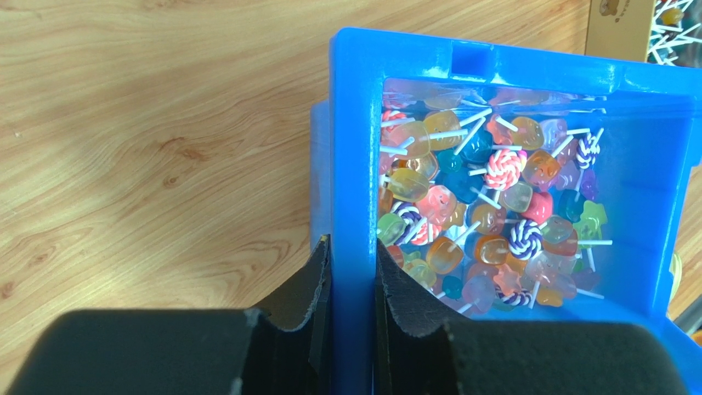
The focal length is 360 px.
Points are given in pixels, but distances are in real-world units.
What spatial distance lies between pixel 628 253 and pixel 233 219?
0.856 feet

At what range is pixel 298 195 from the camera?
0.781ft

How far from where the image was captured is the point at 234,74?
20.9 centimetres

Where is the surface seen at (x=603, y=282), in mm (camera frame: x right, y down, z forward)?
(175, 58, 249)

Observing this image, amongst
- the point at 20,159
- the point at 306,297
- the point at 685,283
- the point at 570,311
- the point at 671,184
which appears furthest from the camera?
the point at 685,283

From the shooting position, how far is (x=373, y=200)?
101 millimetres

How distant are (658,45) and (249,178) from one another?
1.250 ft

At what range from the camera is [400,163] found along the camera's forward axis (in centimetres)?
20.0

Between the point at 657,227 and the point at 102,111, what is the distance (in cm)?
33.2

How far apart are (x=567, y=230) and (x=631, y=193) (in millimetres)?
45

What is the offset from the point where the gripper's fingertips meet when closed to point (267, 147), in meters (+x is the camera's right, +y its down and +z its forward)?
(-0.055, -0.052, 0.075)

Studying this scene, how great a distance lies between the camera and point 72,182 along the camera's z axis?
187 millimetres

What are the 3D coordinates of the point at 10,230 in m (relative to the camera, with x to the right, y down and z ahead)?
(-0.177, 0.015, 0.180)

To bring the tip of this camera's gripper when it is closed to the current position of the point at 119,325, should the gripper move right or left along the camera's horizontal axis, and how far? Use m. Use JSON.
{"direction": "left", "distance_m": 0.022}

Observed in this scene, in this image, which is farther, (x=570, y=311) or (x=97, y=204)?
(x=570, y=311)

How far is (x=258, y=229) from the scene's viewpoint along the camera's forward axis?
9.10 inches

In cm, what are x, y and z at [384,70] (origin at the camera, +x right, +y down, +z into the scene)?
(0.8, -3.6, 9.7)

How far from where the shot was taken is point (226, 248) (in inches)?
8.88

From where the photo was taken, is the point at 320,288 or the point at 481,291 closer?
the point at 320,288

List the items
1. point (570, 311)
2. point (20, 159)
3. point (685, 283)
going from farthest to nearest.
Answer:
point (685, 283) → point (570, 311) → point (20, 159)

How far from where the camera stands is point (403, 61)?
9.8cm

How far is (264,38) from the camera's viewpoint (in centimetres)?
21.2

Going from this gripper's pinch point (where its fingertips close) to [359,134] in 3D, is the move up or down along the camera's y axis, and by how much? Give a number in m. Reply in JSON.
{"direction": "up", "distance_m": 0.037}

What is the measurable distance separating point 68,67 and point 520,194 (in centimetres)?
26.3

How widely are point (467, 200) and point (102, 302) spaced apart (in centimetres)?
22.3

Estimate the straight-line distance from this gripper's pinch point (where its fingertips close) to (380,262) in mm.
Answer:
39

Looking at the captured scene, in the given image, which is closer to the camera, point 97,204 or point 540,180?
point 97,204
